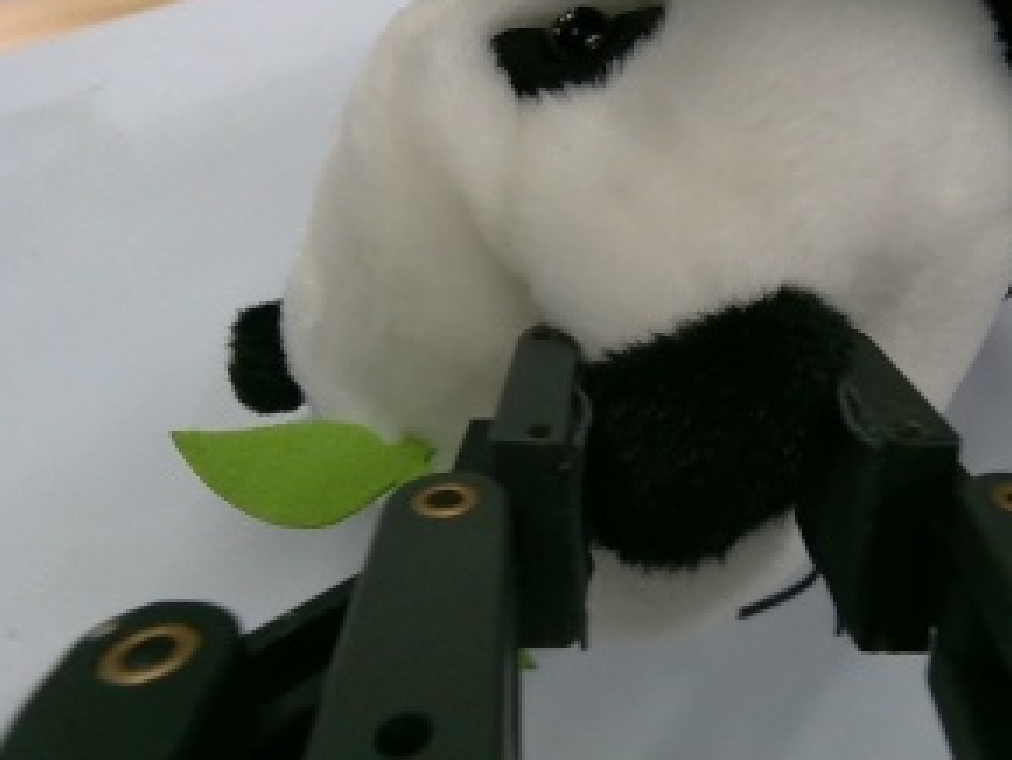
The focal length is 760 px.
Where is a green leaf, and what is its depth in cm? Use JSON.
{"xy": [299, 467], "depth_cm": 13.7}
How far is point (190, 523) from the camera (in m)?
0.17
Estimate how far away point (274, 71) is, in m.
0.27
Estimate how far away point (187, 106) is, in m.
0.25
